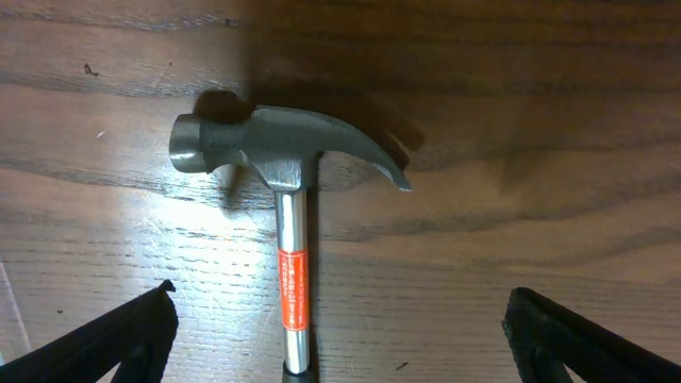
Prompt: how much distance between gripper fingers and the hammer
[millimetres] Tell me briefly.
Response: The gap is 50 millimetres.

